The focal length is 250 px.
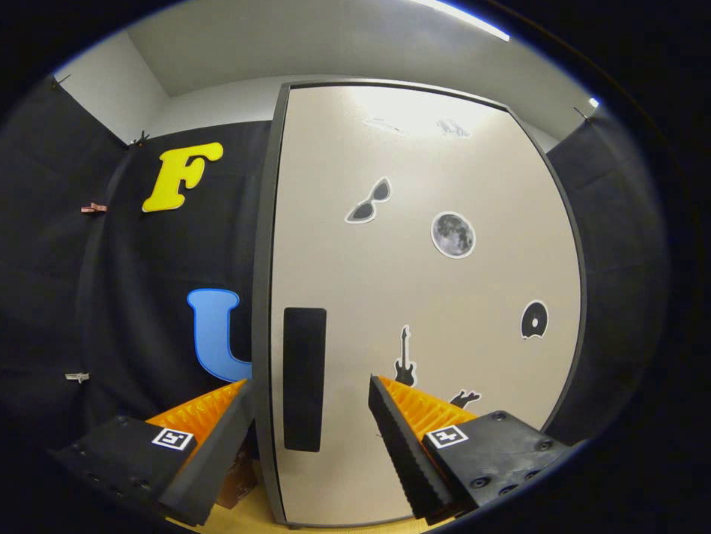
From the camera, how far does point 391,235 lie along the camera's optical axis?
215 millimetres

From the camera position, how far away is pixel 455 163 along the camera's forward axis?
235 millimetres

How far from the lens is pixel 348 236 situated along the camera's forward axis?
0.21 meters

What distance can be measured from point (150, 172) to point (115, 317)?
653 mm

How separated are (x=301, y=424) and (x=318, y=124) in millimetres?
354

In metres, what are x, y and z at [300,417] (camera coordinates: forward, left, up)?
(0.152, 0.037, -0.136)

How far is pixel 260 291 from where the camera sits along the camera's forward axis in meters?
0.20

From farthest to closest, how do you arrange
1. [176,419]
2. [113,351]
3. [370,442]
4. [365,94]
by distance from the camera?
[113,351] > [365,94] > [370,442] > [176,419]

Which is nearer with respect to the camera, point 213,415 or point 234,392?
point 213,415

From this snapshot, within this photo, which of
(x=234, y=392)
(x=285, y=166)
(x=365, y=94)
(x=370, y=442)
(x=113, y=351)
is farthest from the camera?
(x=113, y=351)

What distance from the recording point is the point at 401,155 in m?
0.23

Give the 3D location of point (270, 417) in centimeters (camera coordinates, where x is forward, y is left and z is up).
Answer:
(16.6, 6.8, -15.4)

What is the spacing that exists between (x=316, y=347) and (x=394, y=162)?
0.22 meters

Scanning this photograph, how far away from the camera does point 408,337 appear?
197 mm

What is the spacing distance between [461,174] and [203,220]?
705 mm

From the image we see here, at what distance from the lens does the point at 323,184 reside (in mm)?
225

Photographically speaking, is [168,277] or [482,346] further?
[168,277]

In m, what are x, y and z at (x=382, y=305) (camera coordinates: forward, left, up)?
(0.202, -0.024, -0.037)

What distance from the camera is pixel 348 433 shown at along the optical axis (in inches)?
6.84

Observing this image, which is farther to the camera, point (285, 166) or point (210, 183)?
point (210, 183)

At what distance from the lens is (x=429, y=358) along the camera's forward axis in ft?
0.63

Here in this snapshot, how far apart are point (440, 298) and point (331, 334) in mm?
103

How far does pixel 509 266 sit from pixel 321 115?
29.3 centimetres
